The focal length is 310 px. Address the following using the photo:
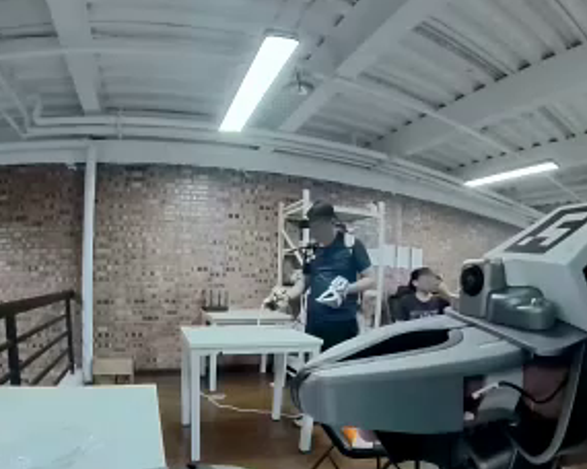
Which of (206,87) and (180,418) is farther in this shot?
(206,87)

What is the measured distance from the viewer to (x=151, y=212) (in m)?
2.99

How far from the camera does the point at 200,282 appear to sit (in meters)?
3.11

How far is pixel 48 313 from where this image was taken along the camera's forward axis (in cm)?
238.9

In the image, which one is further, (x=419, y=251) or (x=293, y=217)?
(x=419, y=251)

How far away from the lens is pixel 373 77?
9.141 feet

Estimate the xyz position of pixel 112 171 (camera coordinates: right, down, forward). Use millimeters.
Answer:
(-1788, -730, 2871)

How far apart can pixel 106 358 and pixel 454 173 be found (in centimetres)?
528.7

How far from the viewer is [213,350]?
4.932 feet

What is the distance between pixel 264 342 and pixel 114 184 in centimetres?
234.9

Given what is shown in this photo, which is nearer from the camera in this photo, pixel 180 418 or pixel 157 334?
pixel 180 418

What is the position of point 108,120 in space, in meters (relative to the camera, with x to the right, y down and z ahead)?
(-1.548, -1.105, 2.452)

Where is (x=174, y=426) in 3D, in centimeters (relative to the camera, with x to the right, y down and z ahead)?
(-80.3, 138.7, 183.4)

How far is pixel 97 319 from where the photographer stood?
8.469 feet

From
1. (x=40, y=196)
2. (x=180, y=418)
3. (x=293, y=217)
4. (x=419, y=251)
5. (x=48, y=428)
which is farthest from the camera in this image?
(x=419, y=251)

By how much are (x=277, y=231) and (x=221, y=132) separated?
120.6cm

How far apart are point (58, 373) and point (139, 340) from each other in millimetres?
900

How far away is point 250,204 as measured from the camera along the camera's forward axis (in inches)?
136.57

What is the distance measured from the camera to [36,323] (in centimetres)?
230.6

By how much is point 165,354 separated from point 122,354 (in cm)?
46.2

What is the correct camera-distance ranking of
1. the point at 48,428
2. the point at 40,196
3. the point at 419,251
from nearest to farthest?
the point at 48,428, the point at 40,196, the point at 419,251

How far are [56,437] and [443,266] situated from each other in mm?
4981

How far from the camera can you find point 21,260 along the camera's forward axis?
2333 mm
